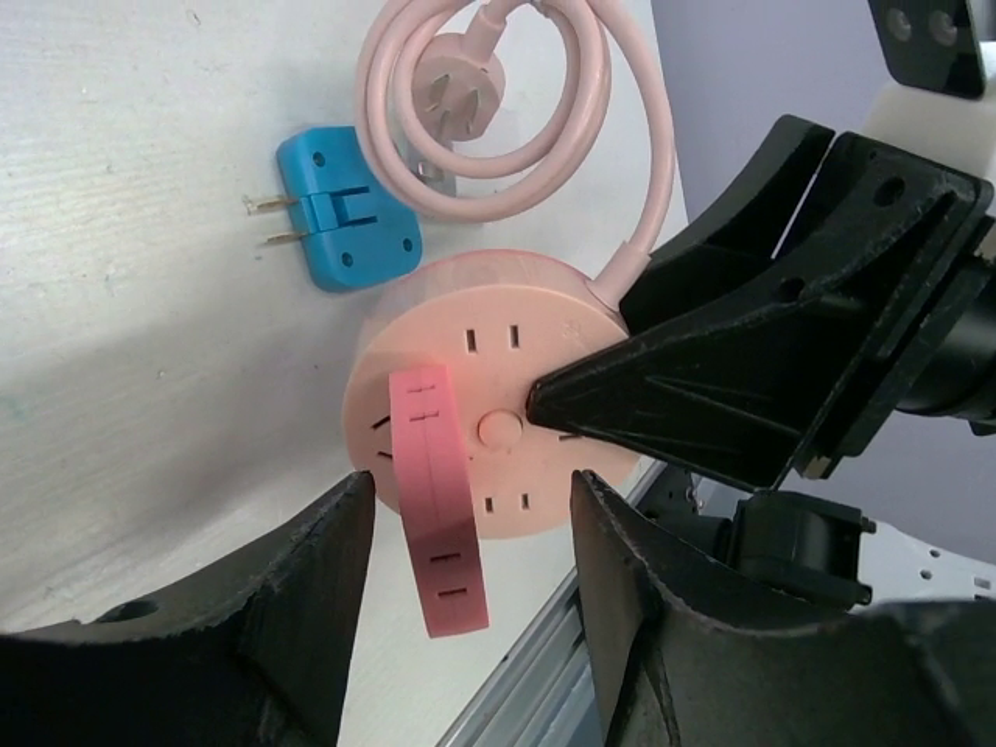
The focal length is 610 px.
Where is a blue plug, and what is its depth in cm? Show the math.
Pixel: (361, 237)
Opposite edges: (319, 128), (377, 284)
Size in the image = √((377 - 319)² + (284 - 128)²) = 166 px
True size ≈ 6.5 cm
Depth = focal length × true size / size in the image = 610 × 6.5 / 166 = 23.9 cm
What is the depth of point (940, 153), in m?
0.17
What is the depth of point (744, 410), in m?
0.18
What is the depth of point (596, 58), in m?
0.17
